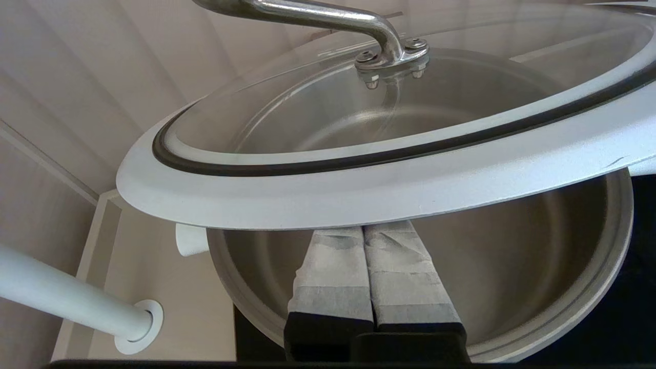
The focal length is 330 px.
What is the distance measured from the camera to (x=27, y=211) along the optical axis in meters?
0.404

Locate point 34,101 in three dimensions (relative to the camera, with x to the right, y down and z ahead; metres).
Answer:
(-0.339, -0.102, 0.384)

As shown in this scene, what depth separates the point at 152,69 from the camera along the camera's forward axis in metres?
0.389

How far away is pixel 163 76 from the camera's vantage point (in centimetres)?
39.7

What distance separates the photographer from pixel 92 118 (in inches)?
16.29

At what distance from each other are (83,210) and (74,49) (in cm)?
23.3

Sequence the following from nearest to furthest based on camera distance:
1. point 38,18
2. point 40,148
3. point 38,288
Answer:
point 38,288 → point 38,18 → point 40,148

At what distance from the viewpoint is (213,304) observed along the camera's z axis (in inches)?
14.42

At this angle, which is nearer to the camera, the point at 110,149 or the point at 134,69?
the point at 134,69

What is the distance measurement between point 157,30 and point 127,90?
88 millimetres

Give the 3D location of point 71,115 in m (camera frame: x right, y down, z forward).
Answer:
(-0.313, -0.091, 0.406)

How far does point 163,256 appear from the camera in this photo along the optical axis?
42.4 cm

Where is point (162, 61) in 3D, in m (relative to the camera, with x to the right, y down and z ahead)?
(-0.191, -0.147, 0.385)

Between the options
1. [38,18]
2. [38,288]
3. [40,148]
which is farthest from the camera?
[40,148]

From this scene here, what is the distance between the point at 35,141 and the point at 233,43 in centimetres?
28.3

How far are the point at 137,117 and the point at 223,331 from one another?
0.288 m

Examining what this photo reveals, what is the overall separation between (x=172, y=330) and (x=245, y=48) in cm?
32.8

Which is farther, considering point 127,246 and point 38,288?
point 127,246

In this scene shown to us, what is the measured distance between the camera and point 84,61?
0.365 meters

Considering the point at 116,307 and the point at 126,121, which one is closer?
the point at 116,307

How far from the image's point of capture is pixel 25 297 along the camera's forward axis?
26.4 centimetres

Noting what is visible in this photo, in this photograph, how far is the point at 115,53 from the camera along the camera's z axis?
367 mm

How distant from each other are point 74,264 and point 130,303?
0.118m
